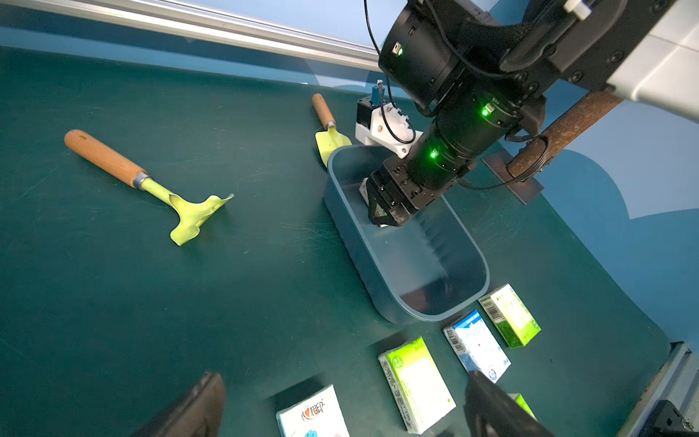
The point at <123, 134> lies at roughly 29.8 cm from the camera.
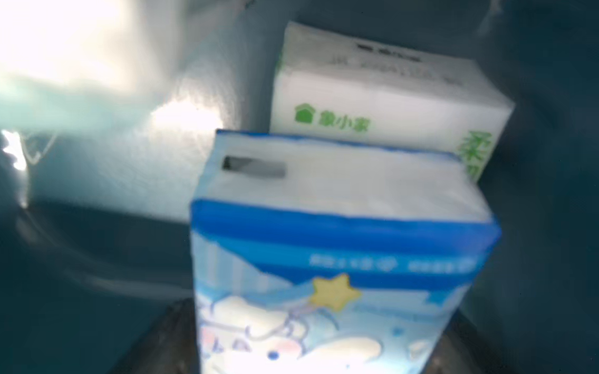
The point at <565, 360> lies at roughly 8.1 cm from the camera.
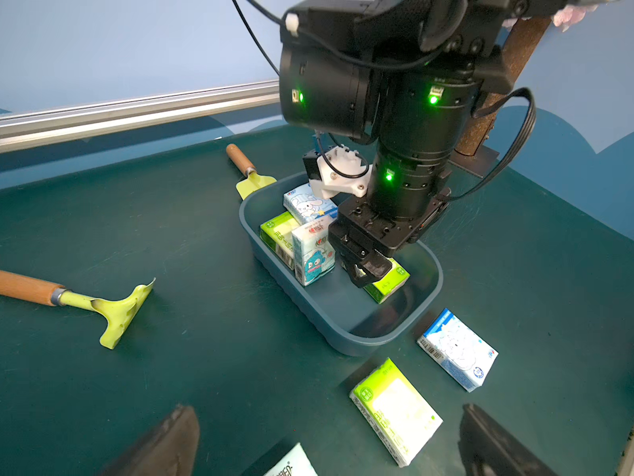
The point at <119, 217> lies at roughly 37.9 cm from the camera.
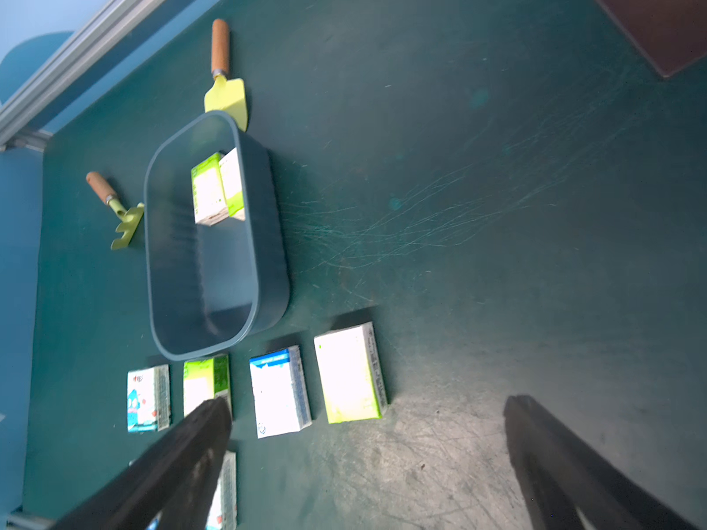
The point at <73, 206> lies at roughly 60.0 cm from the camera.
